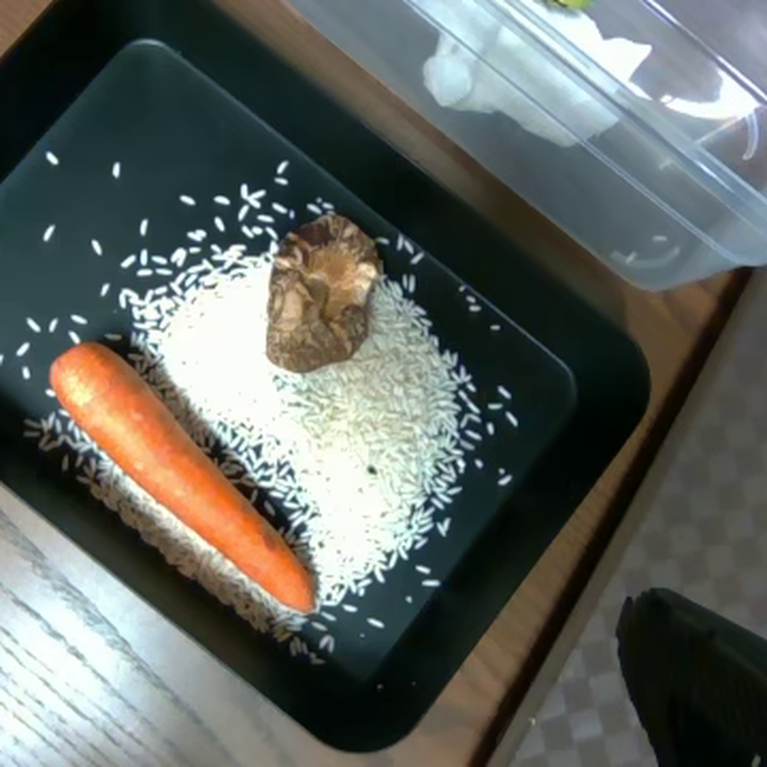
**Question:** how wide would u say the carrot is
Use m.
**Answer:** 0.024 meters

